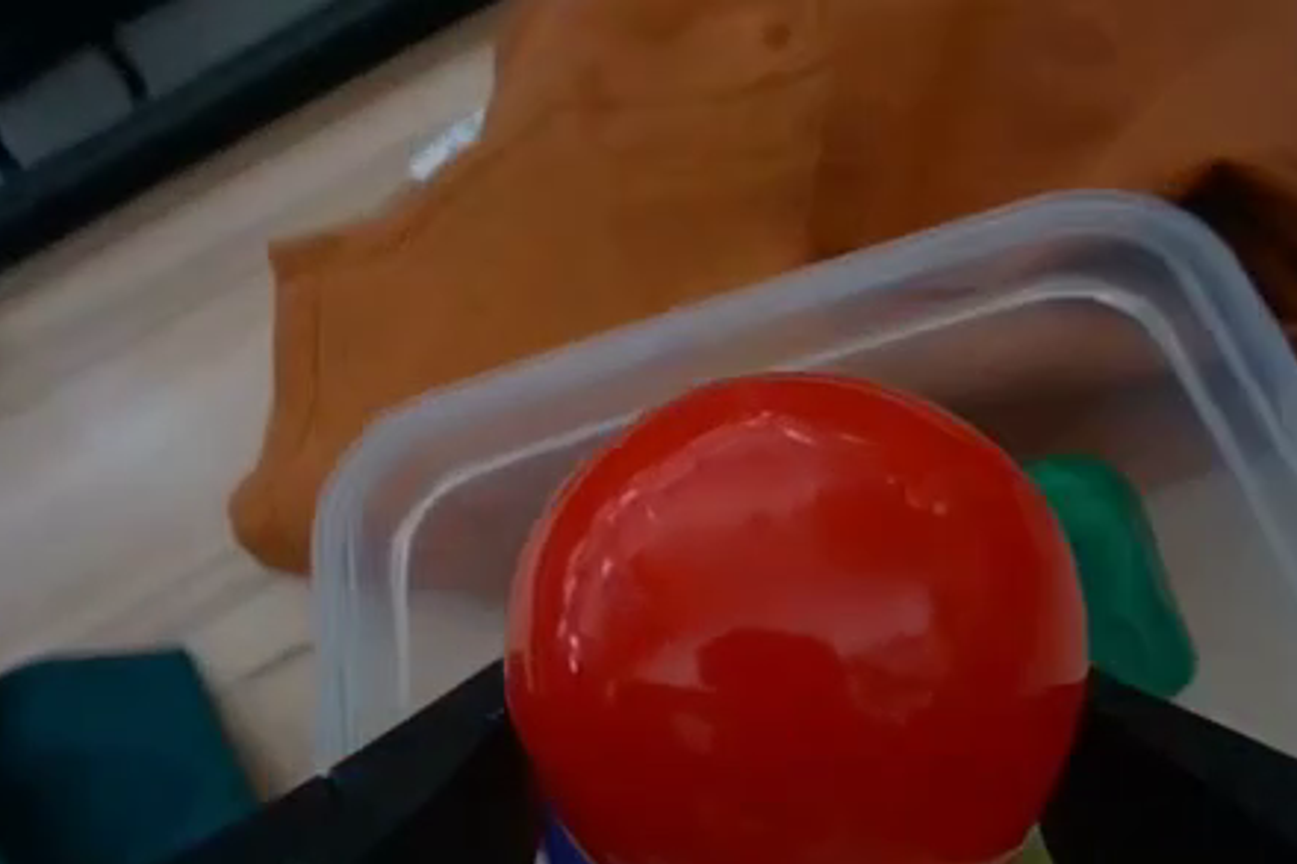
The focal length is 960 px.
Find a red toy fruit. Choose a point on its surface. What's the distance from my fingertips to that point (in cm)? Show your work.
Where the fingertips would meet: pixel (787, 707), depth ≈ 11.0 cm
Red toy fruit: pixel (800, 614), depth ≈ 6.9 cm
Ahead = object depth − fingertip depth = 6.9 − 11.0 = -4.1 cm
Right of the fingertips ≈ -0.3 cm
Down from the fingertips ≈ -1.4 cm
Distance = √(ahead² + right² + down²) = √((-4.1)² + (-0.3)² + (-1.4)²) = 4.3 cm
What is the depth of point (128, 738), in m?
0.232
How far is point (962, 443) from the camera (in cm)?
7.9
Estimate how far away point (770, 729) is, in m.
0.069
